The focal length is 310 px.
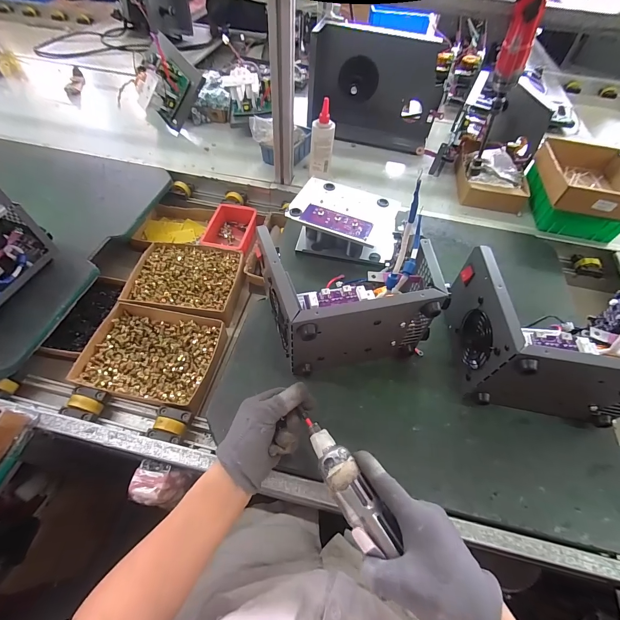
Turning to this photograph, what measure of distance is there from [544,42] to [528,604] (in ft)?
6.454

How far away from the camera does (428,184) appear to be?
2.630ft

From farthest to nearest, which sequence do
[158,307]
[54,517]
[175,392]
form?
[54,517]
[158,307]
[175,392]

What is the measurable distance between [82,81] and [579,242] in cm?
155.7

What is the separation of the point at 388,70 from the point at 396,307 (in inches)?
29.52

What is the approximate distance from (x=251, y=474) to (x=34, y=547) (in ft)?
2.176

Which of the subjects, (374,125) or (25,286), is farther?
(374,125)

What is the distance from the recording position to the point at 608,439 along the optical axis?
44.9 cm

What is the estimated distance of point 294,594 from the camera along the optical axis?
0.315 meters

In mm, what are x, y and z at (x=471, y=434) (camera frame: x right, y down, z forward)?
(234, 180, 454)

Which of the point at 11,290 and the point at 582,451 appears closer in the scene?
the point at 582,451

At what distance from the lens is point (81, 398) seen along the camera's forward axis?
1.586 feet

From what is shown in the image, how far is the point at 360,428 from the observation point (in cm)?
44.8

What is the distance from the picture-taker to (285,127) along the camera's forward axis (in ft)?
2.217

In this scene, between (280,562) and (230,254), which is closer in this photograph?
(280,562)

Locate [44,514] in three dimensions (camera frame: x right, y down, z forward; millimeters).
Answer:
(-573, 440, 675)

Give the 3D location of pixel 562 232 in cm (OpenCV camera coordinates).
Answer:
(57.1, -17.6, 70.8)

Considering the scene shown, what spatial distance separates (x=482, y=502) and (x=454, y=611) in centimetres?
19.7

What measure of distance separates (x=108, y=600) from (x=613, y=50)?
206.5 cm

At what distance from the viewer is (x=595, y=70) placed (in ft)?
4.111

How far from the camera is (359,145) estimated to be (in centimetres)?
89.3

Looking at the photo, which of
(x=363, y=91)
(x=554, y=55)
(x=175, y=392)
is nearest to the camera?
(x=175, y=392)

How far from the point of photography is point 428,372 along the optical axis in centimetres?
50.4
